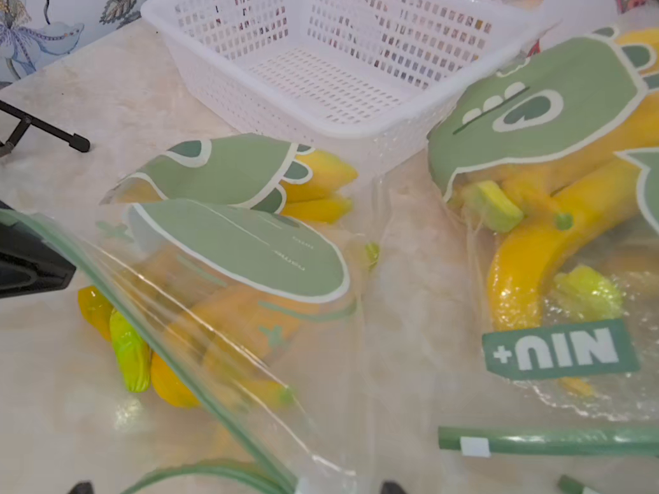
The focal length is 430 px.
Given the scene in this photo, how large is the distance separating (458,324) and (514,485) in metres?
0.108

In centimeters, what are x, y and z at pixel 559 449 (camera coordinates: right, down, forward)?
(11.5, 9.8, 24.5)

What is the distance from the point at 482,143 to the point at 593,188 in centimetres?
7.8

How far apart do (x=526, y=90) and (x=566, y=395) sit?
21.4 centimetres

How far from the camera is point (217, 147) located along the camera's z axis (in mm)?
254

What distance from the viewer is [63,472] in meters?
0.248

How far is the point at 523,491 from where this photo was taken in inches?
10.93

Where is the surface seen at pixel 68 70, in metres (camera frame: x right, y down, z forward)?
(-0.391, -0.248, 0.588)

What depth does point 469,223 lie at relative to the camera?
0.349 m

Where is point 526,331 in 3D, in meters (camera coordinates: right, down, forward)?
(0.103, 0.044, 0.257)

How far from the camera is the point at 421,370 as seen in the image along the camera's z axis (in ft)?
1.062

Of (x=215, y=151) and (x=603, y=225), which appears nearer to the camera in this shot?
(x=215, y=151)

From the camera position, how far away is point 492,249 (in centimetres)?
33.9

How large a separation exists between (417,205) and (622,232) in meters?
0.170

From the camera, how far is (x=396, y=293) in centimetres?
36.7

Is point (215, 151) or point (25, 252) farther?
point (215, 151)

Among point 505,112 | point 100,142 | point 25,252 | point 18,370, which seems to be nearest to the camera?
point 25,252

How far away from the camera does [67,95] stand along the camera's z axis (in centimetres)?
54.6

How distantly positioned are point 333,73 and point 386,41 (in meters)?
0.072

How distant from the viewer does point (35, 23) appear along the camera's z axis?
595 millimetres

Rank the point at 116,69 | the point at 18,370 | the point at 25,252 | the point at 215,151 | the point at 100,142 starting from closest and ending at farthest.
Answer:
the point at 25,252
the point at 215,151
the point at 18,370
the point at 100,142
the point at 116,69

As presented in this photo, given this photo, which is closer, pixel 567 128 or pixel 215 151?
pixel 215 151

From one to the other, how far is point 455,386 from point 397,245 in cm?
12.8
